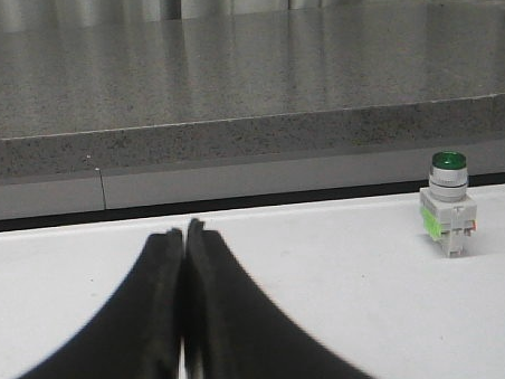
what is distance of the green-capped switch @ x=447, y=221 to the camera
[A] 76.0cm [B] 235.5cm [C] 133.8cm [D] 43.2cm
[D] 43.2cm
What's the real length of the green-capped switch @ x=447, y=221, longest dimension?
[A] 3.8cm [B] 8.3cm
[B] 8.3cm
